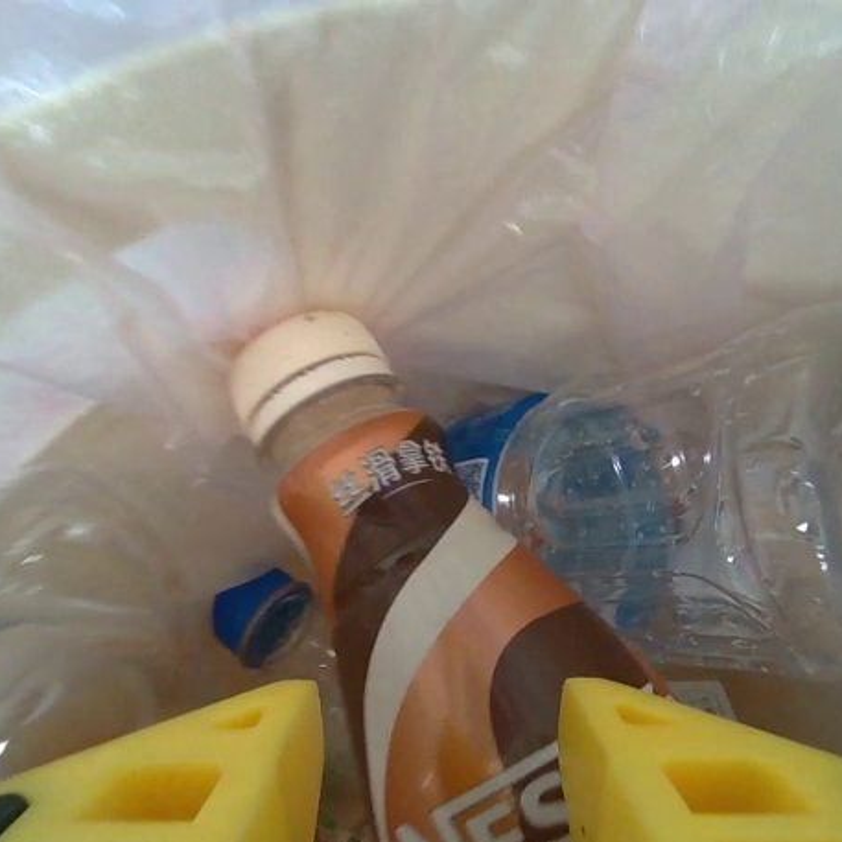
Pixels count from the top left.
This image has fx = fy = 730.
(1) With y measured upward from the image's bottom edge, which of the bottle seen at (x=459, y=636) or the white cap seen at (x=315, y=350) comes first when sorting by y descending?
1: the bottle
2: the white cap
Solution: 2
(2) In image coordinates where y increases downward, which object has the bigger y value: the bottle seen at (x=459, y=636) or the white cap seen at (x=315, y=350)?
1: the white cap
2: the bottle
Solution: 2
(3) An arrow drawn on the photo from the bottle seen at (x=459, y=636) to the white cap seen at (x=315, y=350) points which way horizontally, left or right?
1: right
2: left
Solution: 2
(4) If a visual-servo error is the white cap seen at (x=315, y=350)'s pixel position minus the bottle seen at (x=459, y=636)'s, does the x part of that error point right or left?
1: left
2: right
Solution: 1
